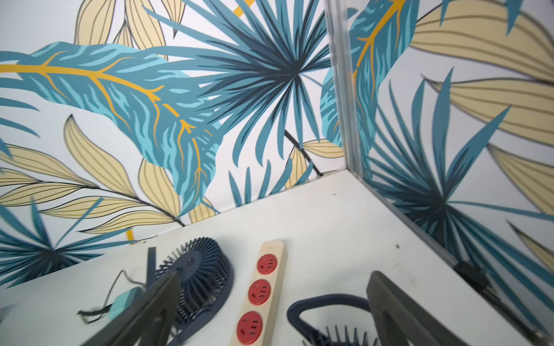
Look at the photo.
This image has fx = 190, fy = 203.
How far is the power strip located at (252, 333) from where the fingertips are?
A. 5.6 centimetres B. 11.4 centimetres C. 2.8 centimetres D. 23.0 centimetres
D

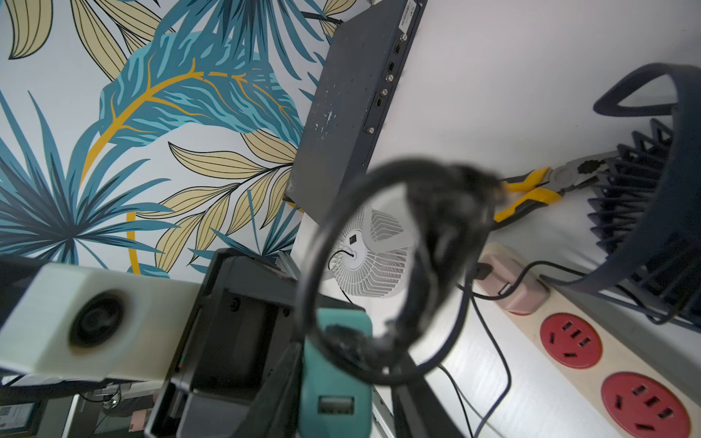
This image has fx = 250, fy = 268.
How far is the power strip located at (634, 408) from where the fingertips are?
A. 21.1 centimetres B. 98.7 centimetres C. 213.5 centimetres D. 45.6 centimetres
A

